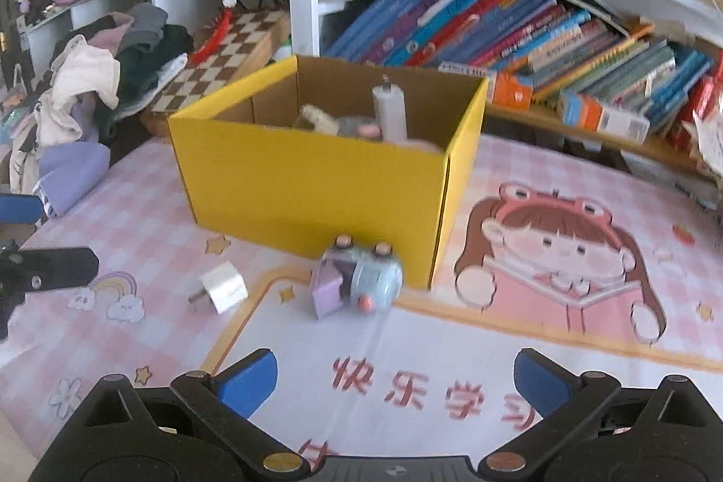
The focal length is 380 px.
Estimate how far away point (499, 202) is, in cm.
39.6
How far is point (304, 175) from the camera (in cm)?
25.7
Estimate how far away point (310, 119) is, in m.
0.362
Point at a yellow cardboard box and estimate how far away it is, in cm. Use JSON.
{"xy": [315, 183], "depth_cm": 25.9}
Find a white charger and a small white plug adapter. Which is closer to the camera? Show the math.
White charger: at (390, 109), depth ≈ 35.5 cm
Small white plug adapter: at (222, 290), depth ≈ 25.7 cm
Comparison: 25.7 < 35.5
Answer: small white plug adapter
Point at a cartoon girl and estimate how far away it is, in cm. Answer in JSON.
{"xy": [554, 259], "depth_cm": 33.5}
